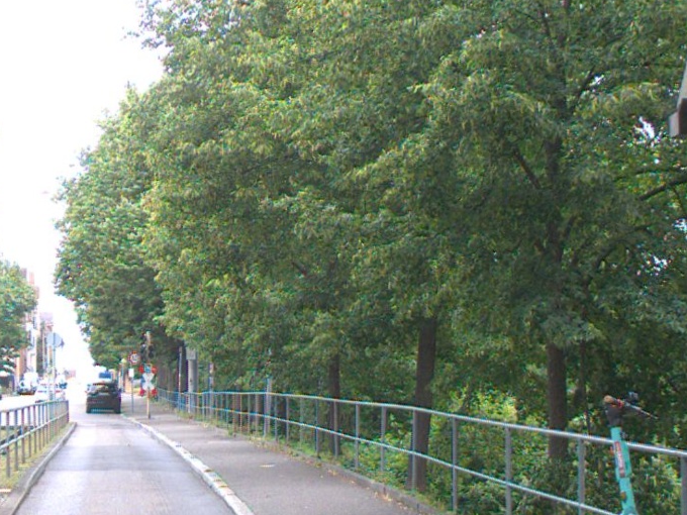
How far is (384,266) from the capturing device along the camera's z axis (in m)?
14.9

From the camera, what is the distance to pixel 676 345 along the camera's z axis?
1363cm

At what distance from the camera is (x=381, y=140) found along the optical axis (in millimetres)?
14899

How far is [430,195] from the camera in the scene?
14044mm

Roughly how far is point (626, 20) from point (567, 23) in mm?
529

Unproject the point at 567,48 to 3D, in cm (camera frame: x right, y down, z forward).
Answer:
(189, -169, 1445)

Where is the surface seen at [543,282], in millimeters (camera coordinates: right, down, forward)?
(1693, 214, 14277)

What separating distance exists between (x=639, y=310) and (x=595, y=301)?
4.56 ft

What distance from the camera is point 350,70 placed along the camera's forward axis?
1461cm

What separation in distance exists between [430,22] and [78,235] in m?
61.4

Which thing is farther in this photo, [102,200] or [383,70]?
[102,200]

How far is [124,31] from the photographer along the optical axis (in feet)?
77.3

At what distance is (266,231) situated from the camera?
22012mm

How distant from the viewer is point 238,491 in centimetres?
1946

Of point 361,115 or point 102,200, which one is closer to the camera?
point 361,115

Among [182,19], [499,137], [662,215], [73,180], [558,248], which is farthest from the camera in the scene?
[73,180]

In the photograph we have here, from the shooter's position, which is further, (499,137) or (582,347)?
(582,347)

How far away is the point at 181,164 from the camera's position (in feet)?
71.9

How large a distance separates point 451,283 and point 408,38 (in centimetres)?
213

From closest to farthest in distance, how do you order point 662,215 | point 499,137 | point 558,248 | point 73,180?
point 499,137 → point 662,215 → point 558,248 → point 73,180

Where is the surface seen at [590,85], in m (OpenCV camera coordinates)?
(2.25, -1.50, 15.52)

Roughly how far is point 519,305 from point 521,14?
235 centimetres

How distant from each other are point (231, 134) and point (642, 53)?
8453mm
